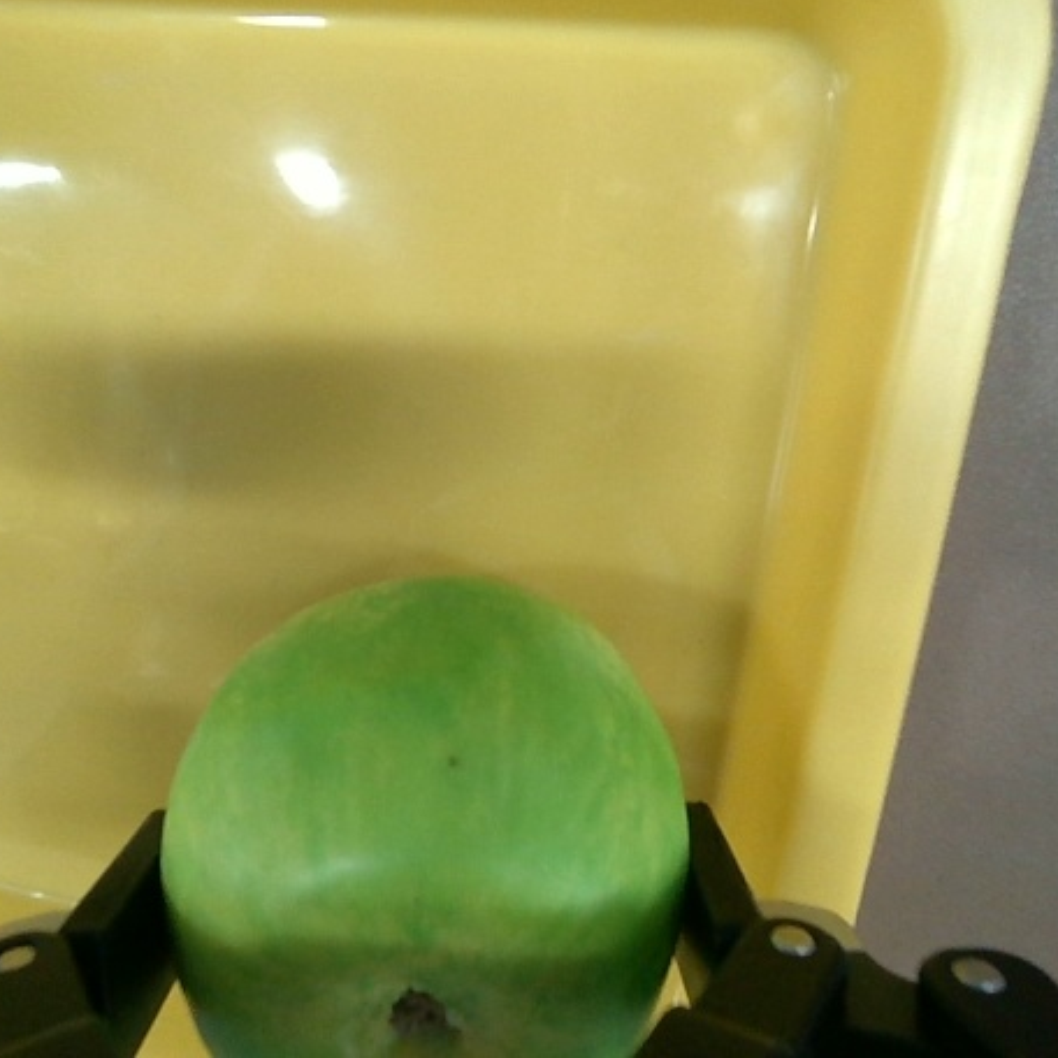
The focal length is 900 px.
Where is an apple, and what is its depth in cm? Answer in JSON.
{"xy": [425, 838], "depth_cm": 10.3}
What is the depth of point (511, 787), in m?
0.11
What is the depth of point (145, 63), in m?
0.18
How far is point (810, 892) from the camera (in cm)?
15.4
